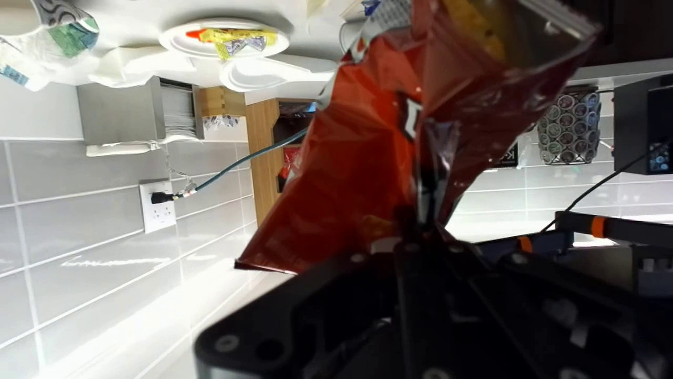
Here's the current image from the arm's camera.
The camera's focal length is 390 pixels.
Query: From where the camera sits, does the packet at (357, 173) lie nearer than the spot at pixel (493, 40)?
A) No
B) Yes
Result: A
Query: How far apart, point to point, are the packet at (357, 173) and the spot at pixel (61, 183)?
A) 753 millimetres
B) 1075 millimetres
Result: A
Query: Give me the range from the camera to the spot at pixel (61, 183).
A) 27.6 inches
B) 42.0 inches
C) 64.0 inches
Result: A
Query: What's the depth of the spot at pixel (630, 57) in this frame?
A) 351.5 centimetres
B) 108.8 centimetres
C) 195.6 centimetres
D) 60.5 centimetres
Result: B
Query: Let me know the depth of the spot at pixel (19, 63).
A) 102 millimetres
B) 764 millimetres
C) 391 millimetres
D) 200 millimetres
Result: C
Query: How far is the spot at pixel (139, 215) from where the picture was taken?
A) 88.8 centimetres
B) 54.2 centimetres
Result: A
